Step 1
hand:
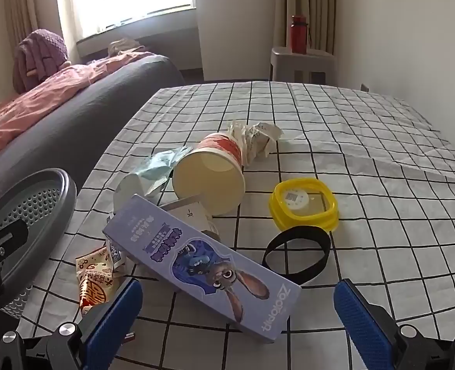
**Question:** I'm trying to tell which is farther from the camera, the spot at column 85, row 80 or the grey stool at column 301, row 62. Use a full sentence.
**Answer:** When the spot at column 85, row 80 and the grey stool at column 301, row 62 are compared by camera distance, the farther is the grey stool at column 301, row 62.

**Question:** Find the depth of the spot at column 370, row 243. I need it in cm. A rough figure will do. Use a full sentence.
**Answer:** Looking through the camera, the spot at column 370, row 243 is about 20 centimeters away.

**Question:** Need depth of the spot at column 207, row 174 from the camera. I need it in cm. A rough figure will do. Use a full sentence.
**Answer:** The estimated depth of the spot at column 207, row 174 from the camera is 22 centimeters.

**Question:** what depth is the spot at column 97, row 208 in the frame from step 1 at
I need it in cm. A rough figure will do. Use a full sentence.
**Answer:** The spot at column 97, row 208 in the frame from step 1 appears at a camera distance of 27 centimeters.

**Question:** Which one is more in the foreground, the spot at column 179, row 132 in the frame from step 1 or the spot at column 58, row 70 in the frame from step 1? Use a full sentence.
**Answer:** When the spot at column 179, row 132 in the frame from step 1 and the spot at column 58, row 70 in the frame from step 1 are compared by distance to the camera, the closer is the spot at column 179, row 132 in the frame from step 1.

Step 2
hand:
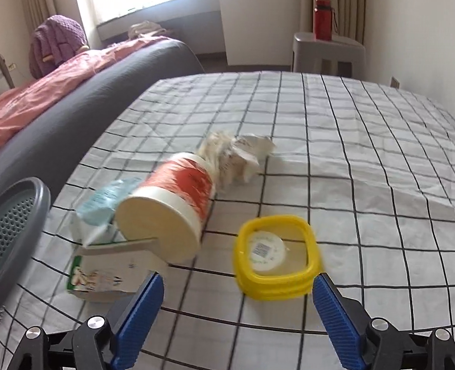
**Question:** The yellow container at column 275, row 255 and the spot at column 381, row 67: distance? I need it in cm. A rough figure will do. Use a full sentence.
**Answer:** A string stretched from the yellow container at column 275, row 255 to the spot at column 381, row 67 would measure 138 centimeters.

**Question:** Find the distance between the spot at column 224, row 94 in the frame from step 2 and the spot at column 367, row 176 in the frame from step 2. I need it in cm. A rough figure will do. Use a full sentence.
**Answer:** The Euclidean distance from the spot at column 224, row 94 in the frame from step 2 to the spot at column 367, row 176 in the frame from step 2 measures 31 centimeters.

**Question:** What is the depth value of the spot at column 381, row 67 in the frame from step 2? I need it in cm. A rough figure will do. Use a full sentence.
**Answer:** The range from the camera to the spot at column 381, row 67 in the frame from step 2 is 102 centimeters.

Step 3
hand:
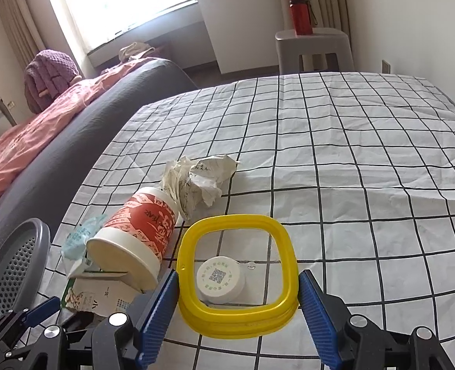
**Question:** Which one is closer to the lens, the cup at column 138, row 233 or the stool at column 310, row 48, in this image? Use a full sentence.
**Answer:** The cup at column 138, row 233 and the stool at column 310, row 48 differ in depth, and the closer of them is the cup.

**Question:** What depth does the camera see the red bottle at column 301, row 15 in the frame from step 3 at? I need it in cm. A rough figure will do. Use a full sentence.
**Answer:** In camera coordinates, the red bottle at column 301, row 15 in the frame from step 3 has a depth of 73 centimeters.

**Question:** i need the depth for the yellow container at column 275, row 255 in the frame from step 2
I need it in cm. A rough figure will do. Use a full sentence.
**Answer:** The distance from the camera to the yellow container at column 275, row 255 in the frame from step 2 is 17 centimeters.

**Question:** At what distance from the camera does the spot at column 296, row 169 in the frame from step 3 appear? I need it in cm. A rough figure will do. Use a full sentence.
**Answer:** The picture puts the spot at column 296, row 169 in the frame from step 3 at a depth of 25 centimeters.

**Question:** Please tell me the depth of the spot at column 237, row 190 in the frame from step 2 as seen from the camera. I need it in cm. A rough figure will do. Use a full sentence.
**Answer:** The spot at column 237, row 190 in the frame from step 2 is at a depth of 24 centimeters.

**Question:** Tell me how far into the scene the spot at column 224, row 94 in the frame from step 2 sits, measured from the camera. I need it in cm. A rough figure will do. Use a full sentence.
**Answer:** The z-distance from the camera to the spot at column 224, row 94 in the frame from step 2 is 44 centimeters.

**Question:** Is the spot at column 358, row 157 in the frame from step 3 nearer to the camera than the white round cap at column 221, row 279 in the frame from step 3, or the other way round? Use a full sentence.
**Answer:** Looking at the white round cap at column 221, row 279 in the frame from step 3 and the spot at column 358, row 157 in the frame from step 3, what sits nearer the lens is the white round cap at column 221, row 279 in the frame from step 3.

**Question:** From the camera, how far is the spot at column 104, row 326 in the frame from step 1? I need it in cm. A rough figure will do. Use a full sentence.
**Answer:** The camera sees the spot at column 104, row 326 in the frame from step 1 at a depth of 6 centimeters.

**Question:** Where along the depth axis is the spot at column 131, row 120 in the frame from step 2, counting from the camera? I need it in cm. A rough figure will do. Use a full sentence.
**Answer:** From the lens, the spot at column 131, row 120 in the frame from step 2 is about 39 centimeters away.

